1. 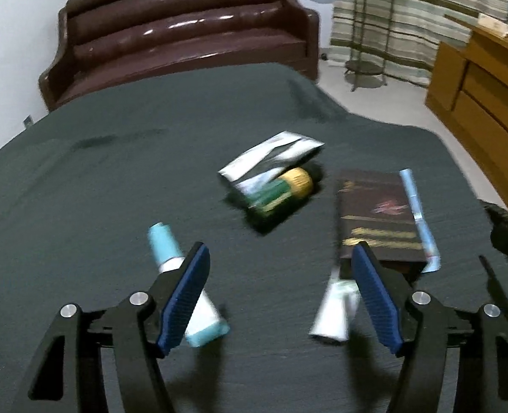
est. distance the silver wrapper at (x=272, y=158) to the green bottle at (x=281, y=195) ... 40 millimetres
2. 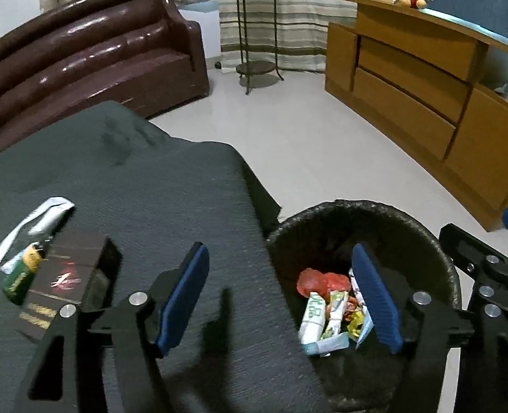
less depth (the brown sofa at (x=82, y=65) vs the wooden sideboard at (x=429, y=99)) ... the wooden sideboard
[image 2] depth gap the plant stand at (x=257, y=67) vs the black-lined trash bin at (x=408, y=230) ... 1340 millimetres
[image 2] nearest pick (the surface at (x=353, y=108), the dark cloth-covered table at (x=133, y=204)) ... the dark cloth-covered table at (x=133, y=204)
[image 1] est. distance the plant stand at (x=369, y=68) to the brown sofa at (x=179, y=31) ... 1376 millimetres
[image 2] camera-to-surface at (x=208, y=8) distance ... 1604 millimetres
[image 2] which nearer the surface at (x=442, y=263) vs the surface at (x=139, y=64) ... the surface at (x=442, y=263)
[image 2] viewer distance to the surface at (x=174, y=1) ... 1417 millimetres
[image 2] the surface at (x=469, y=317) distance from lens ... 60 millimetres
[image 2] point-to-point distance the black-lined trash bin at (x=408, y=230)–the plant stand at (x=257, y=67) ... 1667 millimetres
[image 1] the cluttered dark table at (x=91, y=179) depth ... 238 millimetres
